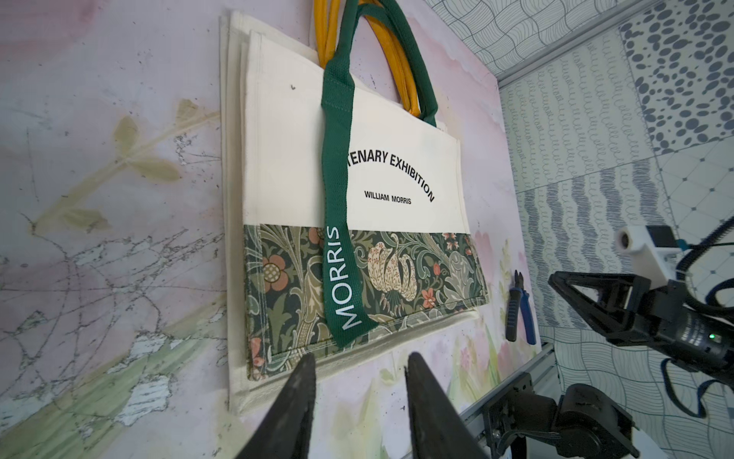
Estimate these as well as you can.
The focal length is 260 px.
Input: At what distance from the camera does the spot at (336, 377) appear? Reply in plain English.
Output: Close to 25.4 centimeters.
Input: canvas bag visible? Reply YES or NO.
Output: YES
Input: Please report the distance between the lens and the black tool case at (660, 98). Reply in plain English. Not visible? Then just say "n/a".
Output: n/a
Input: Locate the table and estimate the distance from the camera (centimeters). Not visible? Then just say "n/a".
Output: (99, 198), 16.5 centimeters
